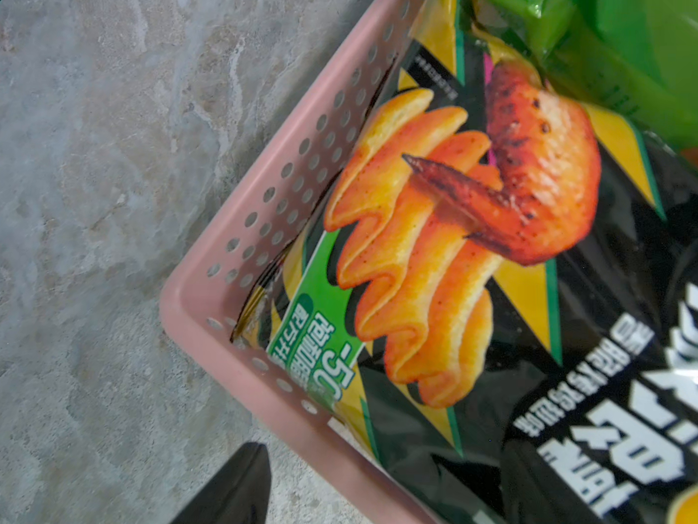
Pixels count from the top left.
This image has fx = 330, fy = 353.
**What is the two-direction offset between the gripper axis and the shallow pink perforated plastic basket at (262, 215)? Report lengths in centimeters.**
Shift 6 cm left and 3 cm up.

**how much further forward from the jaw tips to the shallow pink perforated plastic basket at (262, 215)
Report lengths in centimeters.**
Approx. 10 cm.

